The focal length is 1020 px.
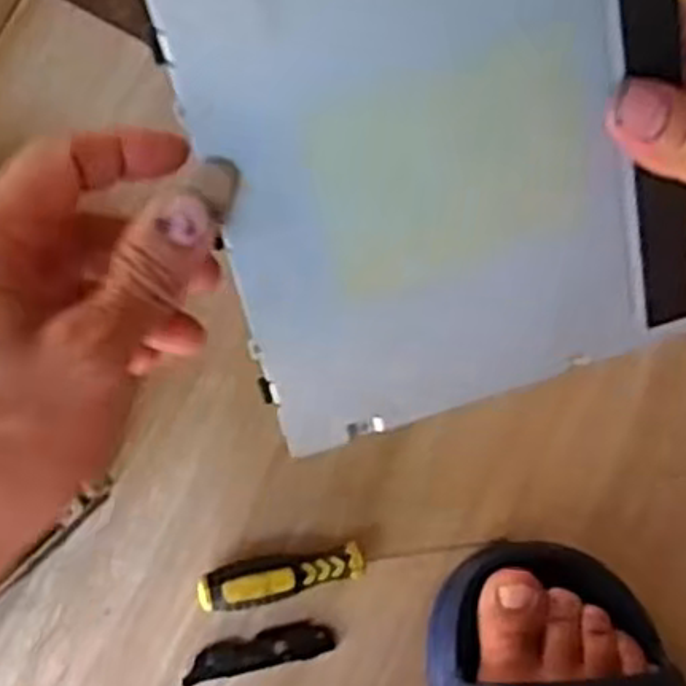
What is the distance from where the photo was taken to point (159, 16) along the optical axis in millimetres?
286

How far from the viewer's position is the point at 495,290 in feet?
1.16

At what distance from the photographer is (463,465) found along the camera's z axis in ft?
1.74

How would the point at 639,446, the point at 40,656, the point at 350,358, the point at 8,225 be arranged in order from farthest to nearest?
the point at 639,446 > the point at 40,656 > the point at 350,358 > the point at 8,225

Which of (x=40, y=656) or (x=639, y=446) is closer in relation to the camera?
(x=40, y=656)

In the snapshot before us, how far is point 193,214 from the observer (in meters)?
0.30

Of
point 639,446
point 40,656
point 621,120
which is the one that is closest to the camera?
point 621,120

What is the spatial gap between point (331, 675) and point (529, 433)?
15.9cm

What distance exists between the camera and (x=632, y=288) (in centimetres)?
36.1

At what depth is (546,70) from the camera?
31.7 cm

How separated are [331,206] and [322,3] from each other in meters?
0.06

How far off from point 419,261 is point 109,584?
260 millimetres

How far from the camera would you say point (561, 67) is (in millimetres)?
318

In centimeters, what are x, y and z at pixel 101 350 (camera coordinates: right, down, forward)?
(-6.6, 0.2, 27.9)

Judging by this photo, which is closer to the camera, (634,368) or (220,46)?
(220,46)

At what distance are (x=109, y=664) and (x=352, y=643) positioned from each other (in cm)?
12.1

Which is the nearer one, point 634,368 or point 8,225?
point 8,225

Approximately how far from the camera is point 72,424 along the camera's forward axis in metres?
0.27

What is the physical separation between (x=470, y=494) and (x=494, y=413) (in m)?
0.04

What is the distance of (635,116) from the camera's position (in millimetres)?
317

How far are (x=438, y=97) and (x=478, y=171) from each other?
3.0 centimetres

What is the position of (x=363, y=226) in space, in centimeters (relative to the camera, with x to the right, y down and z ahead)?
(0.7, -3.7, 32.7)

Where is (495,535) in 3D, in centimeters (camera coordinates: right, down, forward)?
(7.9, 9.9, 52.9)
